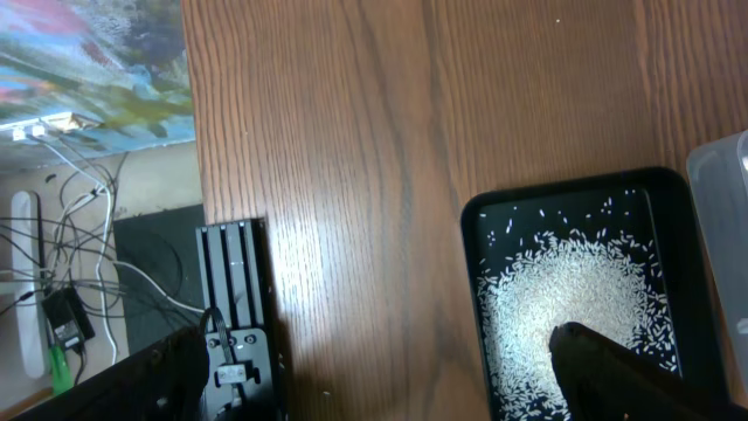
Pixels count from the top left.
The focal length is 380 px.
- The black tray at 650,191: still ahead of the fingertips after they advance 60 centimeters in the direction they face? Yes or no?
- no
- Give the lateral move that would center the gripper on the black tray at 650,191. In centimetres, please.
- right by 24.4 centimeters
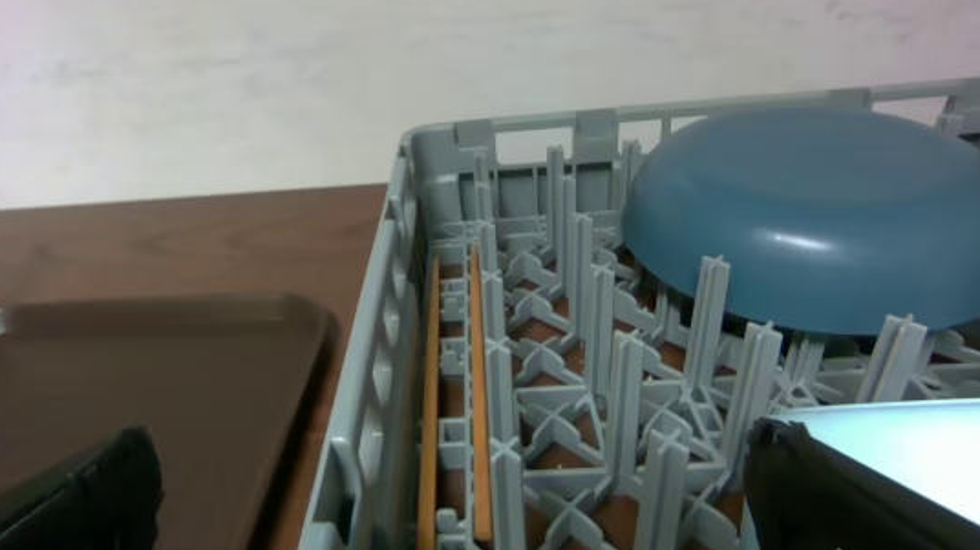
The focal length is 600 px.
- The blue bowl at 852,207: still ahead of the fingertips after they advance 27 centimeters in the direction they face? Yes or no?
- no
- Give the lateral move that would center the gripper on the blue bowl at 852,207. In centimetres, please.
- right by 19.7 centimeters
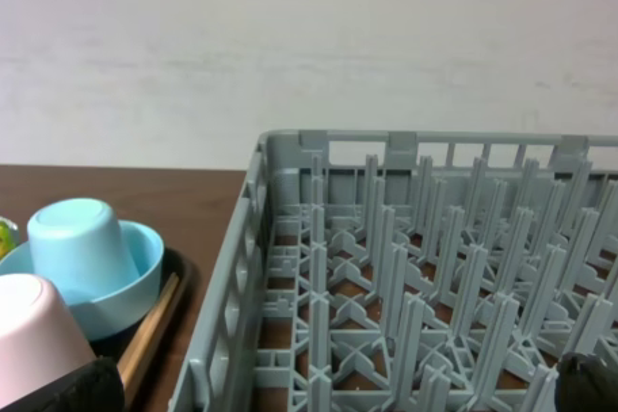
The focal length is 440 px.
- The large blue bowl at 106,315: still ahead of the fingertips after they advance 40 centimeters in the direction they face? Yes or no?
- no
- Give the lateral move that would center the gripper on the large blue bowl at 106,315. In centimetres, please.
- left by 16.0 centimeters
